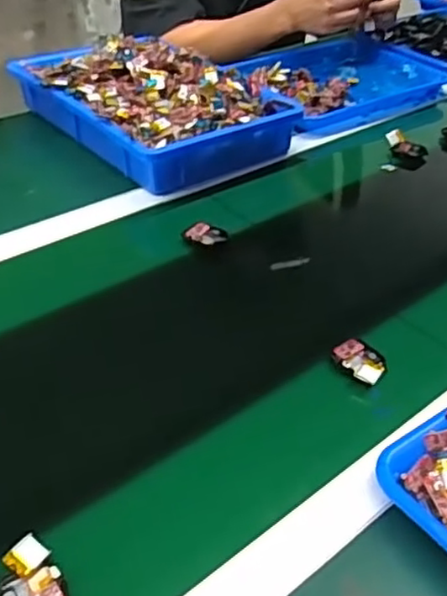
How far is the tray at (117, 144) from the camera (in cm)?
89.4
